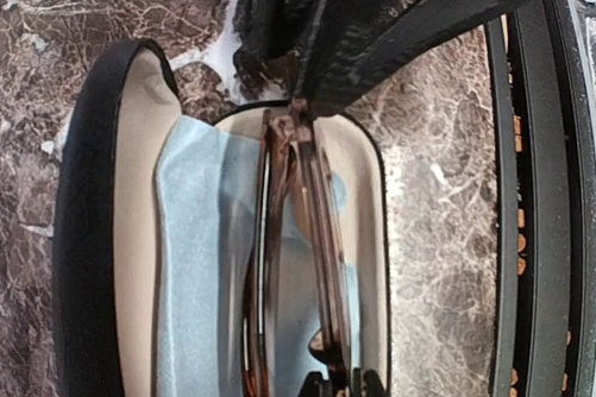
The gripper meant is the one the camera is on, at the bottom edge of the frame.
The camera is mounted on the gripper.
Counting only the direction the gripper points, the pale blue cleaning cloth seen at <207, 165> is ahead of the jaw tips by 5.4 centimetres.
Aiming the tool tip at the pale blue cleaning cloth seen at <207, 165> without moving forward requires 4.3 centimetres left and 3.7 centimetres up.
